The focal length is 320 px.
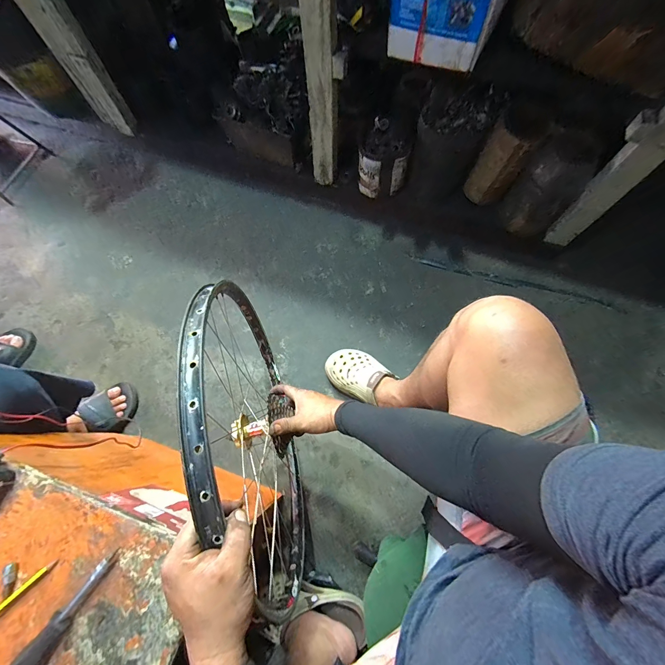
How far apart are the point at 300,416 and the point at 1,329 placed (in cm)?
106.8

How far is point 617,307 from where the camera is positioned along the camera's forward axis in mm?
963

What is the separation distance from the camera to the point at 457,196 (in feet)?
3.194

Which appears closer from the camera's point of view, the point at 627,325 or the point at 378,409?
the point at 378,409

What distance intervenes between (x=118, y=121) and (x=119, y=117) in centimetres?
1.7

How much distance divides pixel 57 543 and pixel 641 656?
1.816 feet

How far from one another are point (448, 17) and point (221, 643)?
982mm

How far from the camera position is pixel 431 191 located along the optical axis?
94.4 centimetres

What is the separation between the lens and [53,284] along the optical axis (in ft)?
3.407

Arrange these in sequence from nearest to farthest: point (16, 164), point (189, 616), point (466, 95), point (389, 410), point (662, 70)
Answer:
point (189, 616), point (389, 410), point (662, 70), point (466, 95), point (16, 164)

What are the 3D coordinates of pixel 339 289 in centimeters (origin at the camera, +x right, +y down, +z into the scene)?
(2.3, -13.6, 100.0)

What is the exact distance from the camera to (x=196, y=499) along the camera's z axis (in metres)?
0.327

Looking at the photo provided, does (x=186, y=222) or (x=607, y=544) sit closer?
(x=607, y=544)

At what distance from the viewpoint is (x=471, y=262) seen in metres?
1.021

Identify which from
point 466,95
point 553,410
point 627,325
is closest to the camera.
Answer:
point 553,410

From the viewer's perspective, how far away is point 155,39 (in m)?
1.031

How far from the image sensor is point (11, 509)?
40.1 centimetres

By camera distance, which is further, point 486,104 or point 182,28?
point 182,28

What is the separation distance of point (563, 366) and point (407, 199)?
74.6 cm

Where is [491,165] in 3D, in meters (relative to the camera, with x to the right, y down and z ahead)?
(0.433, -0.454, 0.863)

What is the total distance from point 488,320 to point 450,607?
31.8 centimetres

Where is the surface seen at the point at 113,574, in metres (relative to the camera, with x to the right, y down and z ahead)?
(-0.260, 0.287, 0.375)

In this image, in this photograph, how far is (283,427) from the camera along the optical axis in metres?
0.548
